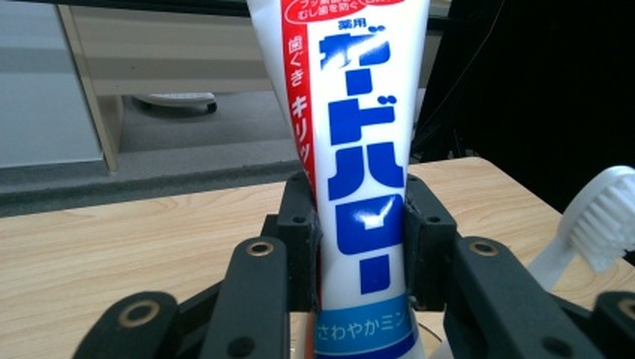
Prompt: What is the distance between the camera and the tube at (358, 185)? No need to be exact.
Response: roughly 9 centimetres

Prompt: The surface at (202, 214) is how far from the camera? No need to be exact.
Response: roughly 37 centimetres

Prompt: So is the surface at (504, 262) further from the camera than 20 centimetres, would you say?
Response: nope

Prompt: Which has the larger distance to the camera, the surface at (271, 147) or the surface at (416, 241)?
Response: the surface at (271, 147)

Prompt: Which one is closer to the lens, the surface at (39, 278) or the surface at (53, 66), in this image?
Response: the surface at (39, 278)

Prompt: the depth at the surface at (92, 163)? No need to be exact.
Response: roughly 120 centimetres

